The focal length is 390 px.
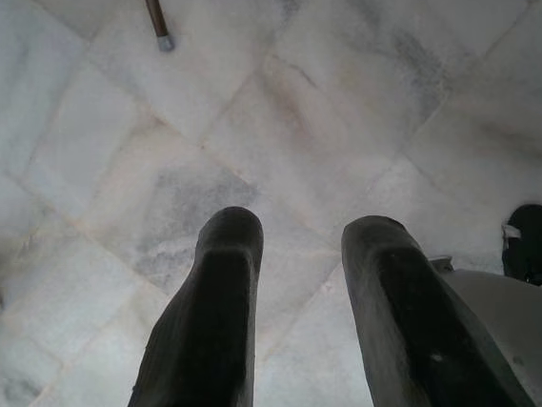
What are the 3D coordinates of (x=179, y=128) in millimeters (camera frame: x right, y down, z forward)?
(-153, -126, 655)

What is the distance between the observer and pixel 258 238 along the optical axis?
0.117 m

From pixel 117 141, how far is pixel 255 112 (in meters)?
0.244

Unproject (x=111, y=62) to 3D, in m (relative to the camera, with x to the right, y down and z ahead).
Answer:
(-0.273, -0.242, 0.670)

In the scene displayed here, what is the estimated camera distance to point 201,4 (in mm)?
649

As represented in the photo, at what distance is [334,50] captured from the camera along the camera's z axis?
2.040 ft

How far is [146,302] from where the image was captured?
668mm

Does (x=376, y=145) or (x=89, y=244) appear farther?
(x=89, y=244)

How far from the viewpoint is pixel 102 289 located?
67.8cm

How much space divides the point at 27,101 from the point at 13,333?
0.418 meters

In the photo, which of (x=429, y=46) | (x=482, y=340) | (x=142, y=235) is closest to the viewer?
(x=482, y=340)

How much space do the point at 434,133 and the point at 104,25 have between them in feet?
1.908

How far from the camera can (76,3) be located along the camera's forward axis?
67.9 centimetres

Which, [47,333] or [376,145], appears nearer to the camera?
[376,145]

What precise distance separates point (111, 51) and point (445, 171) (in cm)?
58.7

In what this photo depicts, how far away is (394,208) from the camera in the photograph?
611 mm

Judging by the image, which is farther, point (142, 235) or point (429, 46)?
point (142, 235)

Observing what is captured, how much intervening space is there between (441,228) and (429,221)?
0.85 inches

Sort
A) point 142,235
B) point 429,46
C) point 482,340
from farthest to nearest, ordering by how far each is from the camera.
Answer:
point 142,235, point 429,46, point 482,340

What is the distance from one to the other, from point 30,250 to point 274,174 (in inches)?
18.10

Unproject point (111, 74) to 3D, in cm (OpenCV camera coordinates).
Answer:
(-27.3, -22.1, 67.0)

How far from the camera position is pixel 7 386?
70.6 cm

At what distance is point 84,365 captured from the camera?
685 millimetres
